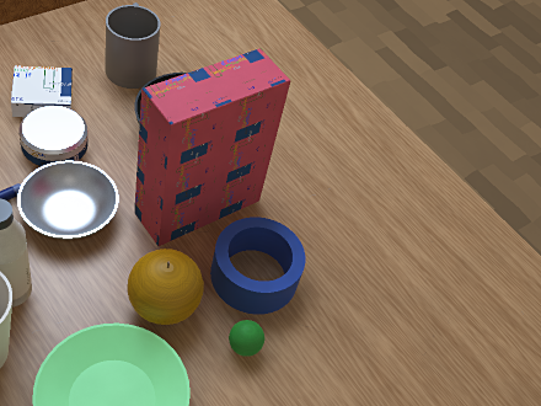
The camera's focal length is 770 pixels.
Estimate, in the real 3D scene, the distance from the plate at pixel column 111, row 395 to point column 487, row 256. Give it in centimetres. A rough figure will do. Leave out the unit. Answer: 51
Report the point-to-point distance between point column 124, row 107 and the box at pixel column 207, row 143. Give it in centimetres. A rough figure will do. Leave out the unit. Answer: 28
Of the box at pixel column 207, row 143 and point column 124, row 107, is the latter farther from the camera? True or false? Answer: true
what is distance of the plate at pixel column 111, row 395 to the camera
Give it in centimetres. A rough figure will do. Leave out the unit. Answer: 80
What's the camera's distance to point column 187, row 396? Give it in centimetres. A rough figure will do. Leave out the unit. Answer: 80
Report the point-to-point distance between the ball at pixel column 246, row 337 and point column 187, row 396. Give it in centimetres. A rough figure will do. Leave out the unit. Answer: 9
